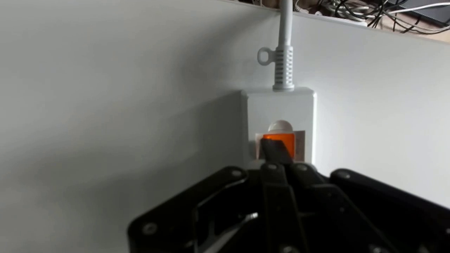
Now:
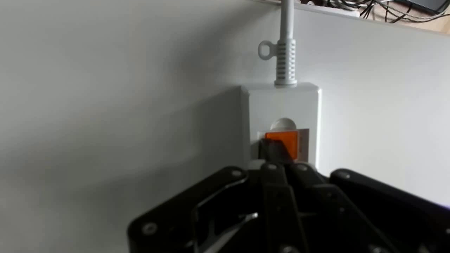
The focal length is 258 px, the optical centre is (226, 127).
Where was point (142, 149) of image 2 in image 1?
[145, 150]
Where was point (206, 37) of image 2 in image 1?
[208, 43]
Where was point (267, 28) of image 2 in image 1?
[266, 35]
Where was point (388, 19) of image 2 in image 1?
[396, 30]
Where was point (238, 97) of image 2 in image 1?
[238, 101]
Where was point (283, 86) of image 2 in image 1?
[281, 90]
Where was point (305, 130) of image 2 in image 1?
[301, 132]
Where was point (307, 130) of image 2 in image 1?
[303, 132]
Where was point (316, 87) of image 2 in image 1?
[312, 91]
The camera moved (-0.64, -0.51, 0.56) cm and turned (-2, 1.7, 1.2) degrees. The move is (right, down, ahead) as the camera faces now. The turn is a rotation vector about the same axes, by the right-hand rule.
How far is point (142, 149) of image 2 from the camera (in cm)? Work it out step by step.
Match in image 1: (145, 150)
Lens distortion: small
Without the rotation = (145, 150) rotated by (2, -1.7, -1.2) degrees = (137, 143)
Parallax in y = 143 - 149 = -6 px, too small to triangulate
Depth by eye ≈ 21.2 cm
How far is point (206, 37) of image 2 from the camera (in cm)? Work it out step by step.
Match in image 1: (208, 43)
Lens distortion: small
Without the rotation = (208, 43) rotated by (2, -1.7, -1.2) degrees = (198, 33)
Parallax in x = 198 - 206 = -8 px, too small to triangulate
Depth by eye ≈ 18.9 cm
